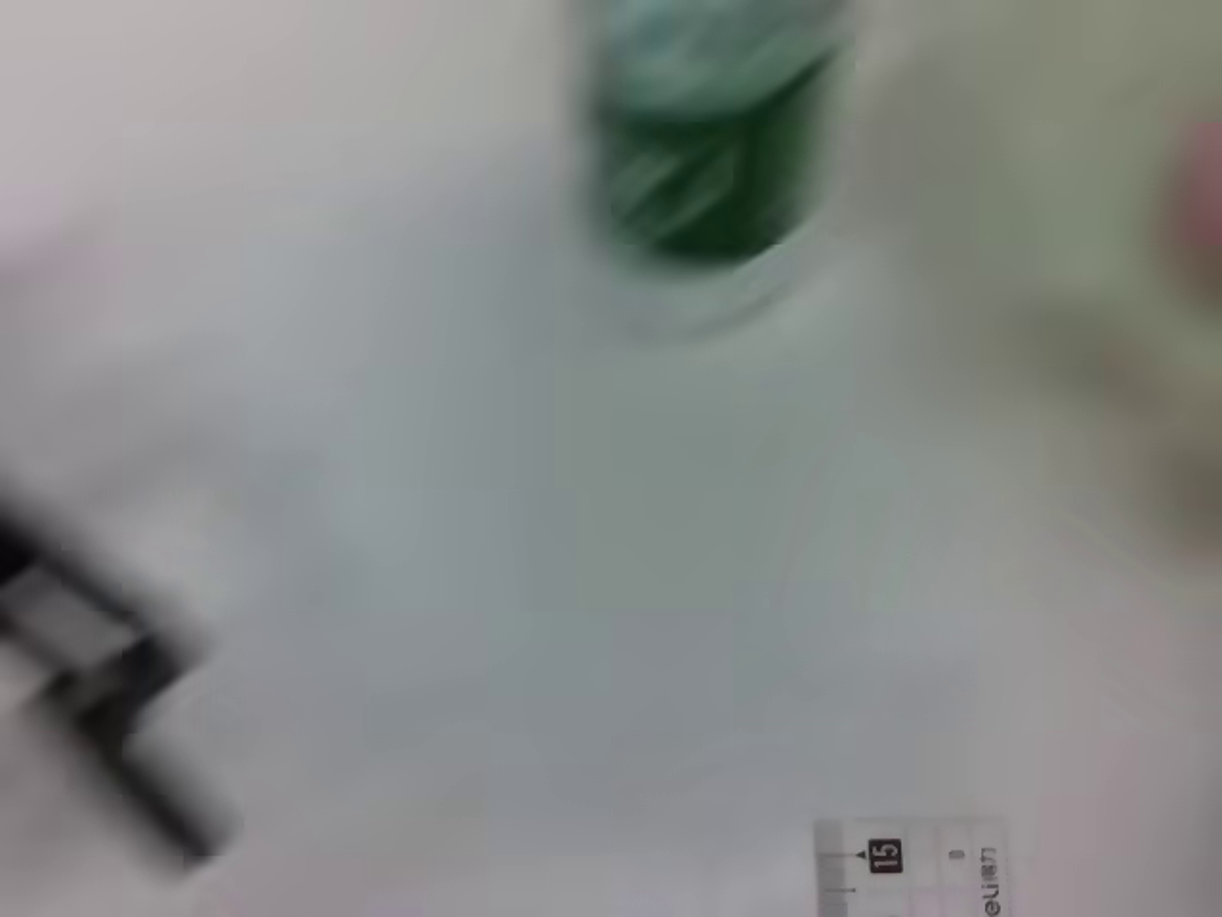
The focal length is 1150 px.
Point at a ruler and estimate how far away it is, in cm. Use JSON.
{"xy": [888, 868], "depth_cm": 23.7}
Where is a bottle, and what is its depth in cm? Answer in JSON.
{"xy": [711, 86], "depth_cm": 24.0}
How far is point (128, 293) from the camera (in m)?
0.31
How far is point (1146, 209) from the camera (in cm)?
29.5
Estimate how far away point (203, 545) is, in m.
0.28
